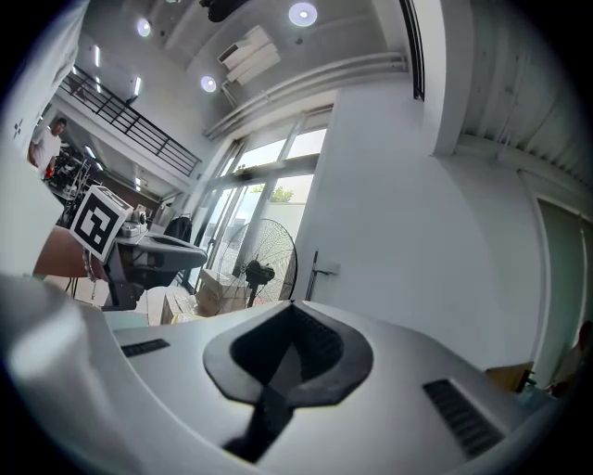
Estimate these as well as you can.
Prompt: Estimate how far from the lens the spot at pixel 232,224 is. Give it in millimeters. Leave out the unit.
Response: 2469

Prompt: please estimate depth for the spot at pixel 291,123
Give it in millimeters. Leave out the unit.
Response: 2981

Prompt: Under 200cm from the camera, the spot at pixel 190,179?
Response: No.

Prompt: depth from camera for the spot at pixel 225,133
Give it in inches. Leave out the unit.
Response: 165.5

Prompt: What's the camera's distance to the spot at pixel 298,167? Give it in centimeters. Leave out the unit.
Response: 209.1

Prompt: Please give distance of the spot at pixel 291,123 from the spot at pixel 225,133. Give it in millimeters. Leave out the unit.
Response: 2888

